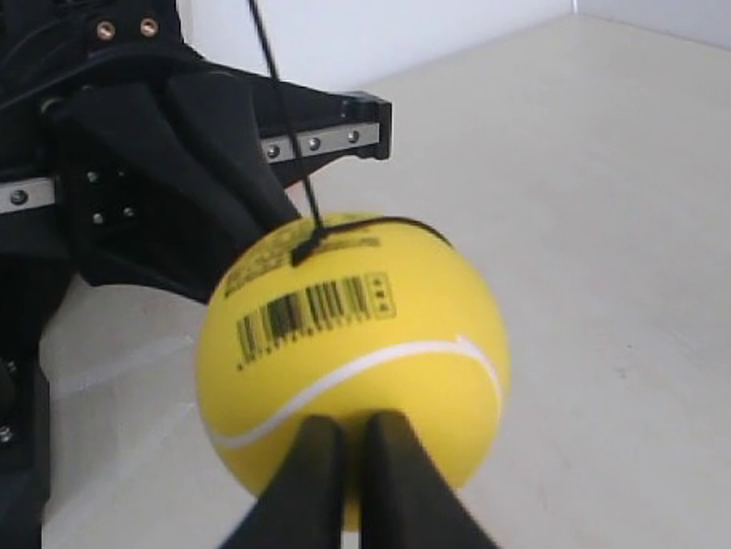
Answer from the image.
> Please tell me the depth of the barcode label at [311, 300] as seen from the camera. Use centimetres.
12.0
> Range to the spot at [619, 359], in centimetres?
41.9
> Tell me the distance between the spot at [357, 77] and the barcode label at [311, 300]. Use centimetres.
75.4
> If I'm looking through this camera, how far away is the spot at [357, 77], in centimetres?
84.3
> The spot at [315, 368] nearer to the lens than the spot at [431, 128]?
Yep
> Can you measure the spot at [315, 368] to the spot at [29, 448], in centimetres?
35.3
